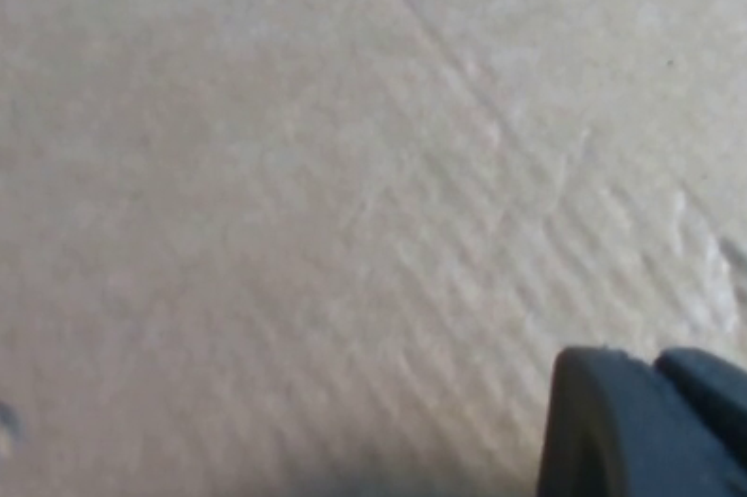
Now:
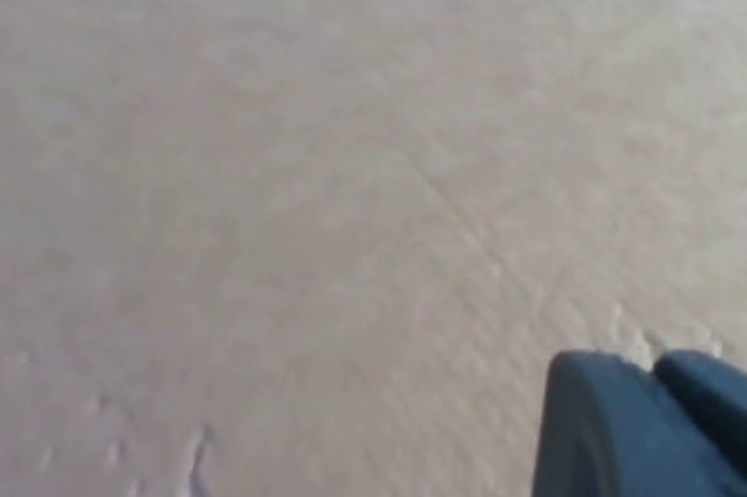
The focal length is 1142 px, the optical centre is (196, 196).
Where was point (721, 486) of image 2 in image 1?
on the gripper
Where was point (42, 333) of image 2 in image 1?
out of view
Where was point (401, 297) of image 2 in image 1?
[345, 173]
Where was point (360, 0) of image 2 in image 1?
out of view
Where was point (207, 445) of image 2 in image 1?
[4, 433]
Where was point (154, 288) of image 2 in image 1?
out of view
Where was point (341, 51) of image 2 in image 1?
out of view
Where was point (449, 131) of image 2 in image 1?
out of view
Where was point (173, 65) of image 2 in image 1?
out of view
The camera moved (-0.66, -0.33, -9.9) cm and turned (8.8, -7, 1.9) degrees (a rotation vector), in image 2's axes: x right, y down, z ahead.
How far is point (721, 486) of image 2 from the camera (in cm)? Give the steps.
In image 1: it moves with the camera, so can't triangulate
Depth ~ 8.8 cm
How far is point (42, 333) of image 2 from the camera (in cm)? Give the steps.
In image 1: out of view, so can't triangulate
Depth ~ 23.1 cm
